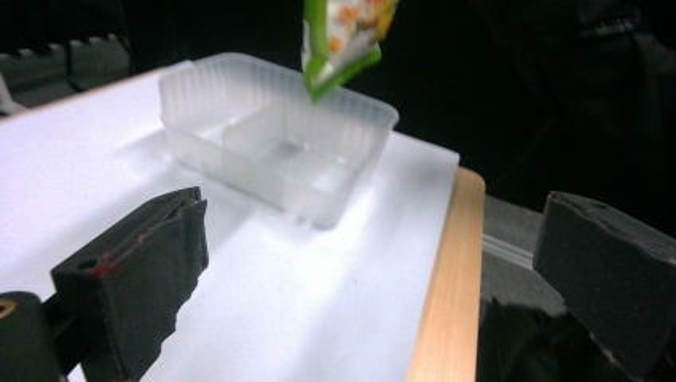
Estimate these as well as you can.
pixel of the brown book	Not in view
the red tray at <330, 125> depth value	Red tray not found
